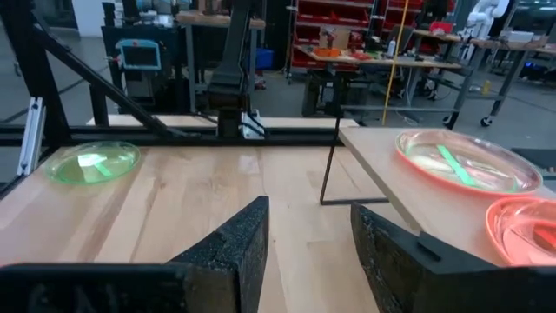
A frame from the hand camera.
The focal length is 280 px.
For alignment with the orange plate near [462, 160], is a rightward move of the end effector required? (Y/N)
Y
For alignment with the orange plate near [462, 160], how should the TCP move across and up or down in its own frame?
21.8cm to the right and 7.0cm down
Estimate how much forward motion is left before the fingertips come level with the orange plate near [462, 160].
~22.7cm
